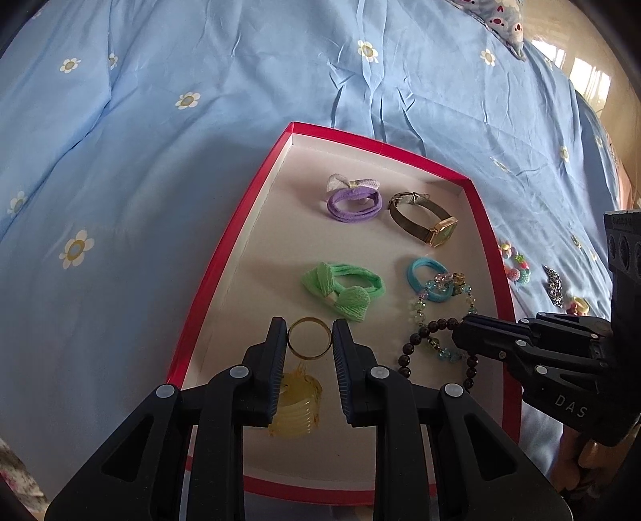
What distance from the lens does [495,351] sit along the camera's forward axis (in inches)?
4.25

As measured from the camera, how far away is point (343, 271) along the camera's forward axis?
0.527 ft

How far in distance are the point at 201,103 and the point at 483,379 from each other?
19.71 inches

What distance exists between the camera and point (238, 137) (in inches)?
10.97

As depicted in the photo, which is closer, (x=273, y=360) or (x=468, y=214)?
(x=273, y=360)

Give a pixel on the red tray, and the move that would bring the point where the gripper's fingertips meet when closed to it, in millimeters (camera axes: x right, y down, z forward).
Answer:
(208, 277), offset (-52, -28, -9)

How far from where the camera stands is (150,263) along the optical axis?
16.4 cm

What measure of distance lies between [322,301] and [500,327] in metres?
0.12

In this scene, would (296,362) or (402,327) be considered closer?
(296,362)

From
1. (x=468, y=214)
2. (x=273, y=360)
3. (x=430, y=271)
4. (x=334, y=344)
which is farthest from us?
(x=468, y=214)

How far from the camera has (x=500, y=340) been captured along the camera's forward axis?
0.349 feet

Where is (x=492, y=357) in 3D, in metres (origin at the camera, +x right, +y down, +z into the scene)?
(0.111, 0.056, 0.111)

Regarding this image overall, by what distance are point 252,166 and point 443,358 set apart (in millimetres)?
245

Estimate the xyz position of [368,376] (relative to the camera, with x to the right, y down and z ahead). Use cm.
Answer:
(2.0, 3.8, 7.6)

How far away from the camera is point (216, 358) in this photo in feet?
0.40

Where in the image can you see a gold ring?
(309, 338)

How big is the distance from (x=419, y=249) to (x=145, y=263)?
220 mm

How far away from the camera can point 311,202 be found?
7.81 inches

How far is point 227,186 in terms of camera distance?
0.22m
